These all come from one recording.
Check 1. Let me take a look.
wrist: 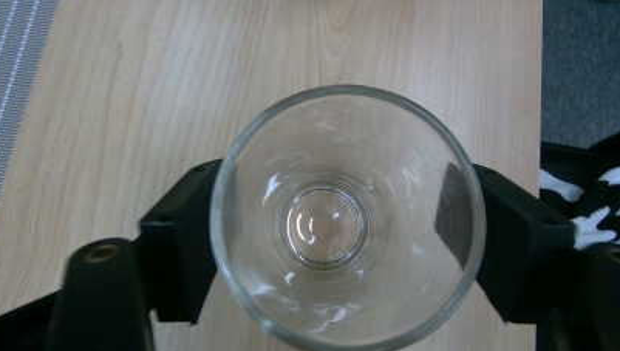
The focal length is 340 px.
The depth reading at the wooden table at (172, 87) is twenty centimetres.
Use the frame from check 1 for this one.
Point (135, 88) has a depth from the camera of twenty centimetres.
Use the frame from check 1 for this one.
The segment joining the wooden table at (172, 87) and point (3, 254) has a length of thirteen centimetres.
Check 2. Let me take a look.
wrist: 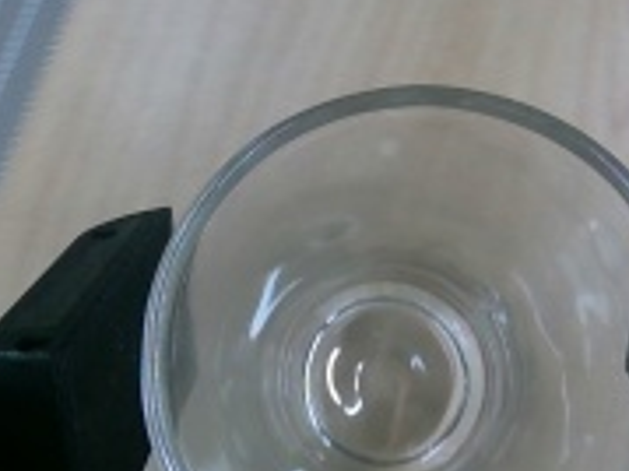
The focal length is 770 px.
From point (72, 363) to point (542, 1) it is twenty centimetres.
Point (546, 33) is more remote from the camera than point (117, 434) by fifteen centimetres.
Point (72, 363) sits seven centimetres from the camera.
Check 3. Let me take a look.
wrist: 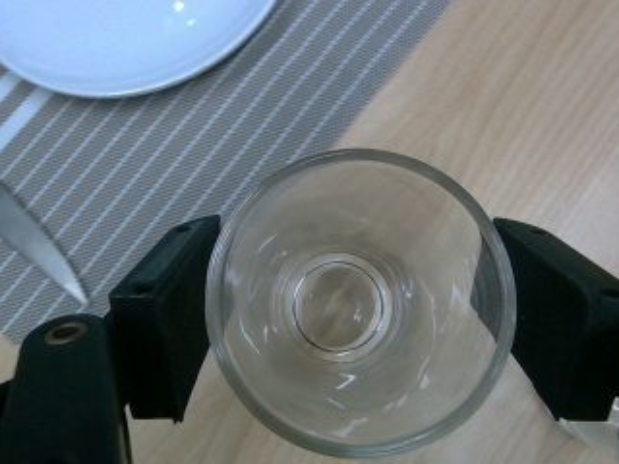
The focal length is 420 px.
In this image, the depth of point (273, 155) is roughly twenty-three centimetres.
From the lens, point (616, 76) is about twenty-two centimetres away.
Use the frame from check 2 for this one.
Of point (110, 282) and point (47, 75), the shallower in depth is point (110, 282).
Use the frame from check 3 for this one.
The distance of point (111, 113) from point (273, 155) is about ten centimetres.
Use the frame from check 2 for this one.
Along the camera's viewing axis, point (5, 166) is twenty-four centimetres out.
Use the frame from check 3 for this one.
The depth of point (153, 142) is twenty-four centimetres.
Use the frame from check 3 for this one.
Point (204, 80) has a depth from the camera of twenty-four centimetres.
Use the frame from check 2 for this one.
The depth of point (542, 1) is twenty-three centimetres.
